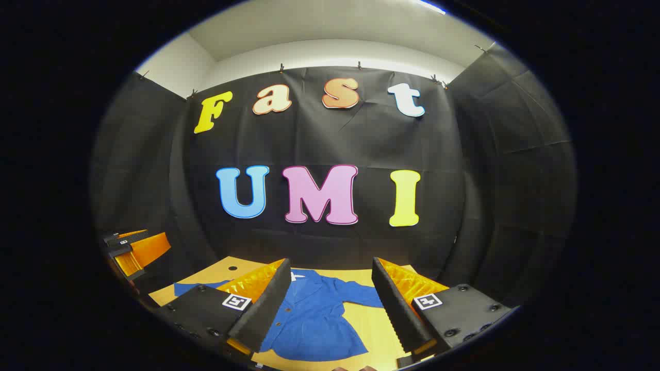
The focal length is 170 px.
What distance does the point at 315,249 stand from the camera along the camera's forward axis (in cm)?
81.7

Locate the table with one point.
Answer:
[381,330]

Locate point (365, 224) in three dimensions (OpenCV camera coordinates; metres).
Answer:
(0.167, 0.193, 0.783)

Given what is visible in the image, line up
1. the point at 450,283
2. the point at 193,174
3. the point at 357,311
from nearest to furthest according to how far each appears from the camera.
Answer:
the point at 357,311 < the point at 450,283 < the point at 193,174

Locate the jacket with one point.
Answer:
(314, 324)

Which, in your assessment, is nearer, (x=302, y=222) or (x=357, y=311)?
(x=357, y=311)

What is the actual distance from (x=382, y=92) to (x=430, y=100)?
1.098 feet

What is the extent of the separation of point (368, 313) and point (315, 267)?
0.465 meters

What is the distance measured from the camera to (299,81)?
0.791 metres

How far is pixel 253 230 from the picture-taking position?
2.726 feet

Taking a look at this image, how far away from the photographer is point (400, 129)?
0.768 meters

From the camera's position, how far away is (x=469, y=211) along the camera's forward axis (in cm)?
67.7

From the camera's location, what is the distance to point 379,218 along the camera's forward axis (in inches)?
30.51

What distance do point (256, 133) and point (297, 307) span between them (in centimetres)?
95.7

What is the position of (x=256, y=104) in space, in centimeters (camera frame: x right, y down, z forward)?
(-45.4, -58.4, 79.5)

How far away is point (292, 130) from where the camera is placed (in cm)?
79.3

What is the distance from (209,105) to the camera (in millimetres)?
762

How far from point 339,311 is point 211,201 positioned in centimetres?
94.0

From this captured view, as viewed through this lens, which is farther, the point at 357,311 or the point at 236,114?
the point at 236,114
